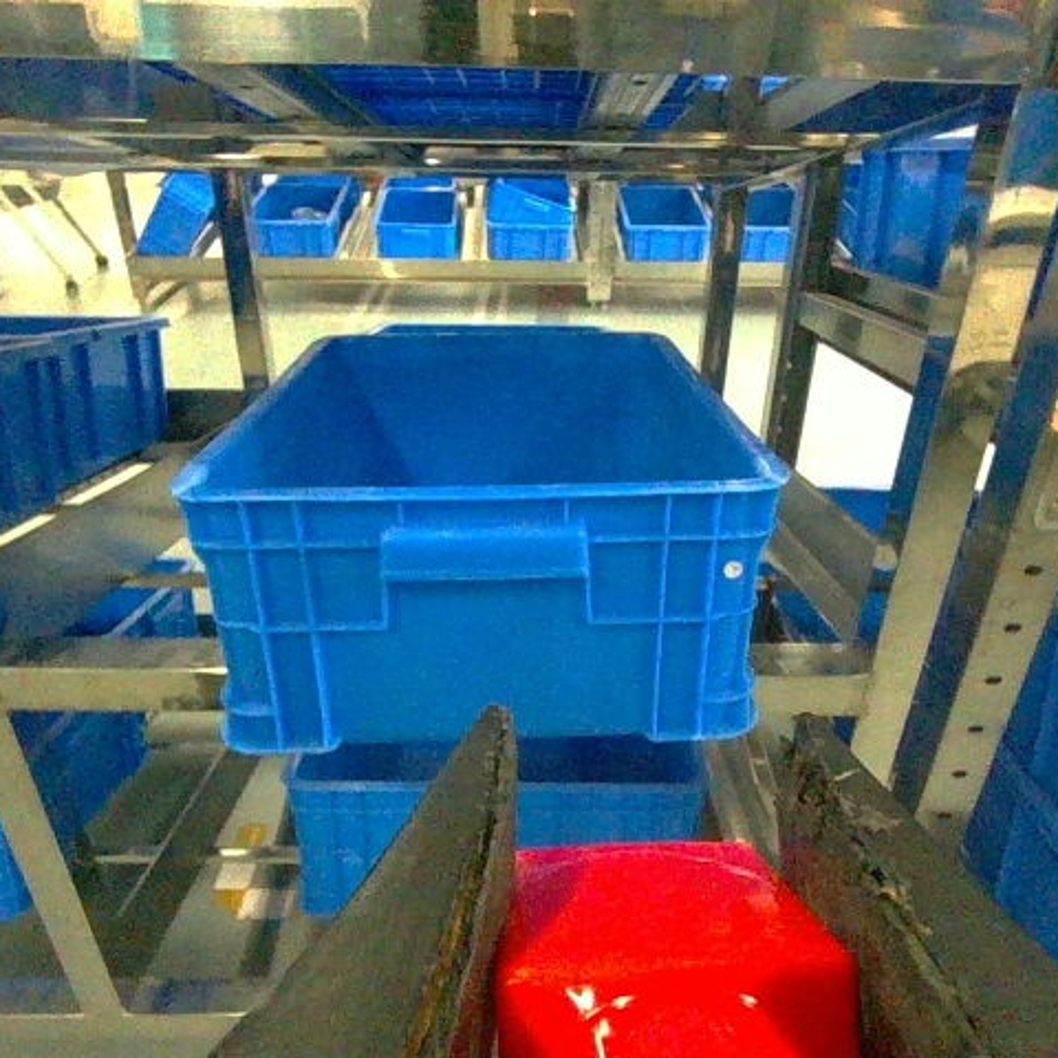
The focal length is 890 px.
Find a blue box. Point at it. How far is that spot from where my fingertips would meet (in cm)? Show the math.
Where the fingertips would meet: pixel (632, 750), depth ≈ 10.1 cm
Blue box: pixel (446, 523), depth ≈ 44.8 cm
Ahead = object depth - fingertip depth = 44.8 - 10.1 = 34.7 cm
Right of the fingertips ≈ -6.3 cm
Down from the fingertips ≈ -3.7 cm
Straight-line distance = sqrt(ahead^2 + right^2 + down^2) = sqrt(34.7^2 + (-6.3)^2 + (-3.7)^2) = 35.5 cm
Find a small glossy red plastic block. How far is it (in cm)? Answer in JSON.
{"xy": [671, 948], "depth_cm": 7.5}
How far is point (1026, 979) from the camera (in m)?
0.06
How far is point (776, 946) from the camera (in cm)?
7.6
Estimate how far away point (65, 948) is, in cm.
76.5
